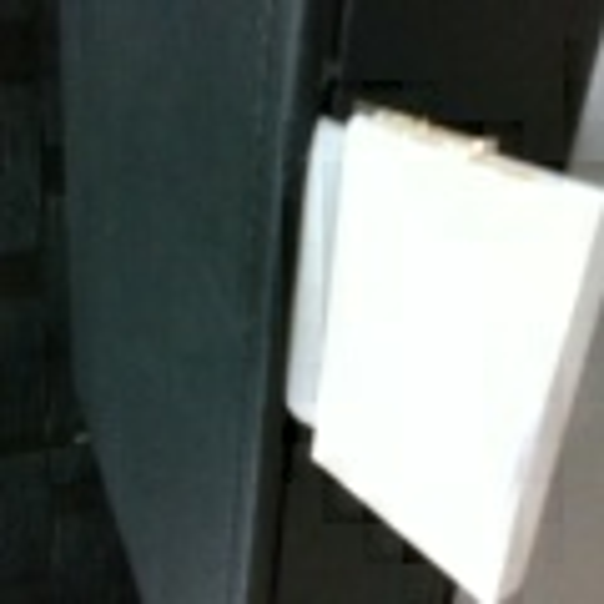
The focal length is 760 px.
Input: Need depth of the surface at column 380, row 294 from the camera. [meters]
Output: About 0.082 meters
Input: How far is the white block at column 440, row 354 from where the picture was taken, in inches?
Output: About 3.0 inches
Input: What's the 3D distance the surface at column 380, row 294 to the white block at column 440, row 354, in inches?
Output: About 0.4 inches
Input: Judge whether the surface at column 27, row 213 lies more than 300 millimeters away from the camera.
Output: Yes
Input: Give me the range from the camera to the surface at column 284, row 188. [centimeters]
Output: About 9.6 centimeters
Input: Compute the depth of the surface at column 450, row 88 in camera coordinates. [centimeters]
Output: About 9.7 centimeters
